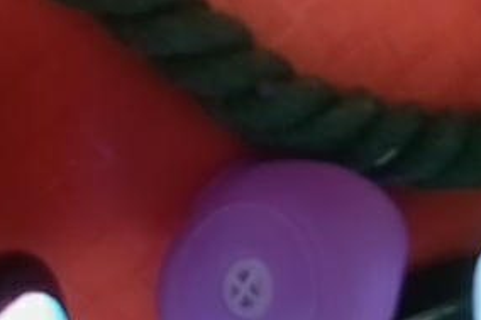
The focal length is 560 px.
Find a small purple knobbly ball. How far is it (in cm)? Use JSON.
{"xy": [278, 303], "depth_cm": 6.2}
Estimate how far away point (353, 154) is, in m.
0.074
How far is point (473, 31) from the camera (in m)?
0.087
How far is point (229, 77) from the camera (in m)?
0.068
